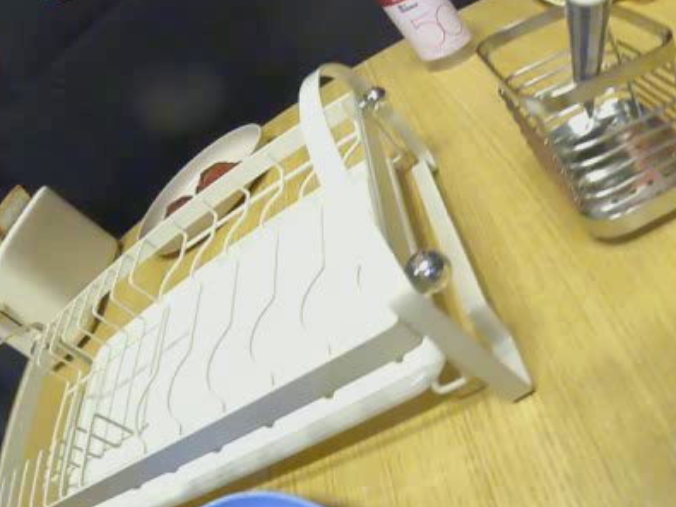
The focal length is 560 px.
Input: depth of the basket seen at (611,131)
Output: Close to 8.0 in.
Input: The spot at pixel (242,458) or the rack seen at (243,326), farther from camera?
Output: That would be the rack seen at (243,326).
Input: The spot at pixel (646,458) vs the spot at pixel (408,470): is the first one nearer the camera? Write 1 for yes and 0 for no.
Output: 1
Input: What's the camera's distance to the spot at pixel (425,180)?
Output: Depth: 13.5 in.
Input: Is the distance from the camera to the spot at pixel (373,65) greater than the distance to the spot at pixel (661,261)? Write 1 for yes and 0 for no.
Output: 1
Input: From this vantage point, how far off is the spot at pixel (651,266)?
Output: Close to 8.3 in.
